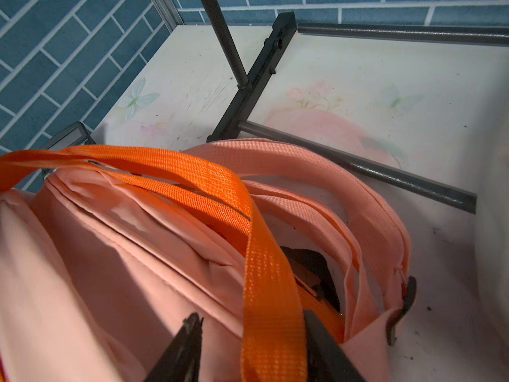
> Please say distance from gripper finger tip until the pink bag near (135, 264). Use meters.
0.078 m
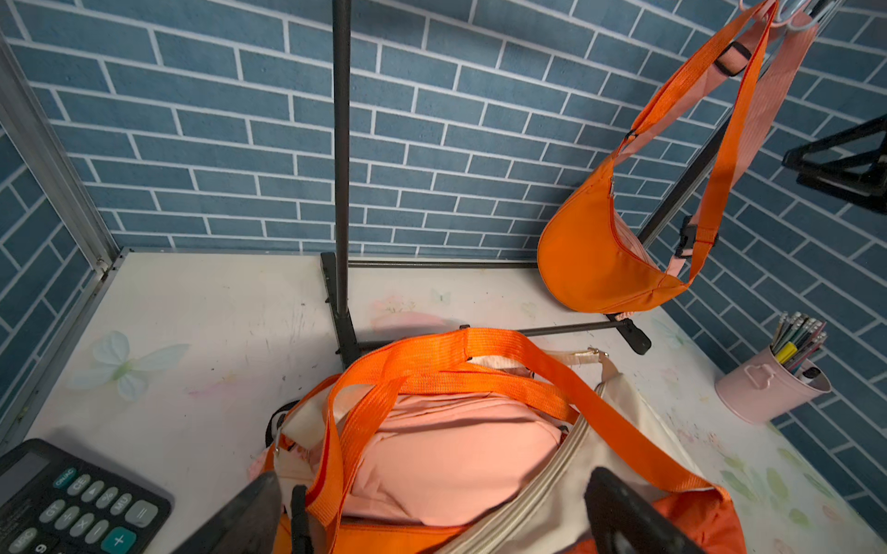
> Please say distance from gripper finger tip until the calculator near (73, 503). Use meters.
0.401 m
